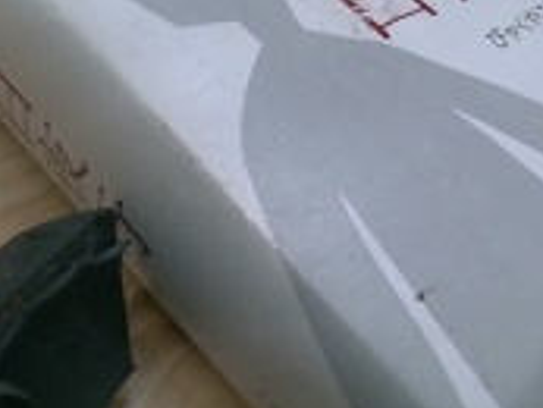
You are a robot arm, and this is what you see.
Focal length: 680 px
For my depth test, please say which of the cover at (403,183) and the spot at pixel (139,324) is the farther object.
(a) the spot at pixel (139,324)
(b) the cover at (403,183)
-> (a) the spot at pixel (139,324)
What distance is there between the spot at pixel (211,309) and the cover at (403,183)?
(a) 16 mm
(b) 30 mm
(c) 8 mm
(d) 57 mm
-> (b) 30 mm
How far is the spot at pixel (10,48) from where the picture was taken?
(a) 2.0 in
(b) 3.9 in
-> (b) 3.9 in
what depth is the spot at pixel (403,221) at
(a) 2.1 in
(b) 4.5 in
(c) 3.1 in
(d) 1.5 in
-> (c) 3.1 in
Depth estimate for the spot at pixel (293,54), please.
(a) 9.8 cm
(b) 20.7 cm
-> (a) 9.8 cm
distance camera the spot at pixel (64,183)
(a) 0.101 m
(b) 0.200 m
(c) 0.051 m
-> (a) 0.101 m
